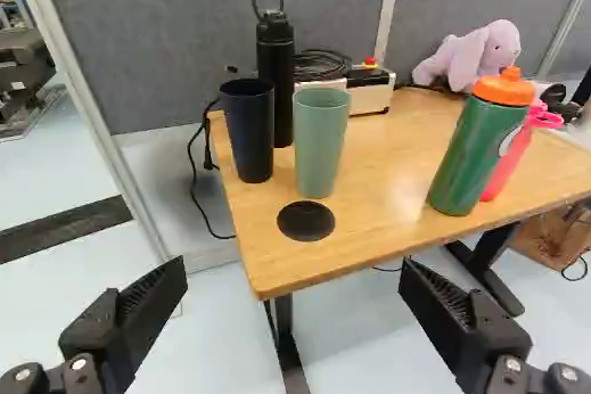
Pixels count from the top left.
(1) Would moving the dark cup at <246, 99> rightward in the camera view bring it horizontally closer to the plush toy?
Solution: Yes.
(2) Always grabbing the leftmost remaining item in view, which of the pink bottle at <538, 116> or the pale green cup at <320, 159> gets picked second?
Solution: The pink bottle.
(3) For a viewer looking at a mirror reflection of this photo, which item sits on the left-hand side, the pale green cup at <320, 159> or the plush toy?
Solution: The plush toy.
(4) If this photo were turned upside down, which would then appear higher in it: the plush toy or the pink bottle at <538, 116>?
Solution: The pink bottle.
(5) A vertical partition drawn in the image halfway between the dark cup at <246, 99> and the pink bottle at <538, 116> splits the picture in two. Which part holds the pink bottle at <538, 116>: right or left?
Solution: Right.
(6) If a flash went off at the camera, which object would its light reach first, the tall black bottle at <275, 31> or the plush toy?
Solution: The tall black bottle.
